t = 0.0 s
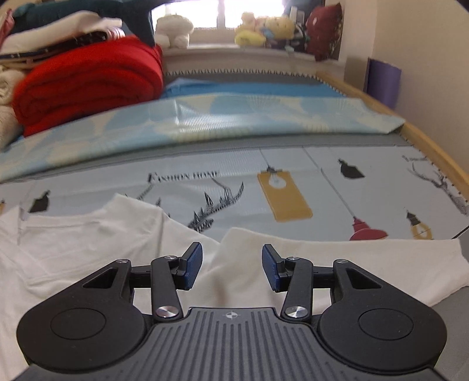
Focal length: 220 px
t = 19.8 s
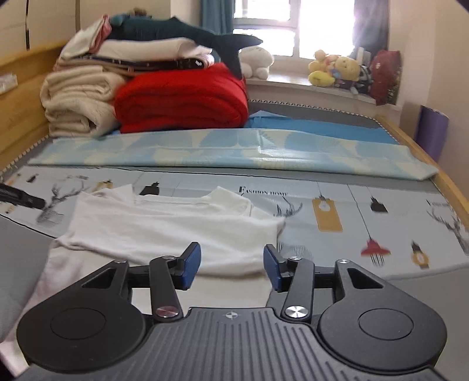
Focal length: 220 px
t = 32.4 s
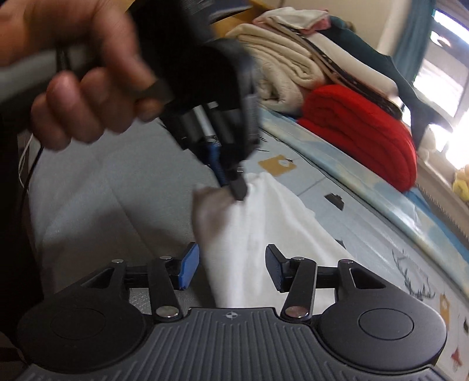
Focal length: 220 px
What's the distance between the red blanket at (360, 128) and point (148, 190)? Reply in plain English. About 783 millimeters.
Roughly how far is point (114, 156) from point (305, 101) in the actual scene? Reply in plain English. Estimated: 796 millimeters.
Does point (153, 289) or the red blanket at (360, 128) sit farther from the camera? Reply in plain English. The red blanket at (360, 128) is further away.
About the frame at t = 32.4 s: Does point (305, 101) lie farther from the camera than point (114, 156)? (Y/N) Y.
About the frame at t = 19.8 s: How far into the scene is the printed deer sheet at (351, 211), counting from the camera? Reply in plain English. It's roughly 488 millimeters from the lens.
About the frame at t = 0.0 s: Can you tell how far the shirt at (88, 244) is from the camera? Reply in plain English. That's 253 millimeters.
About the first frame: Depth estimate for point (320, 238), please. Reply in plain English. That's 274 millimeters.
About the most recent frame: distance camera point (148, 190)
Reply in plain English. Estimated at 341 millimeters.
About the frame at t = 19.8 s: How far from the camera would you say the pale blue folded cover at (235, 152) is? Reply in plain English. Somewhere near 702 millimeters.
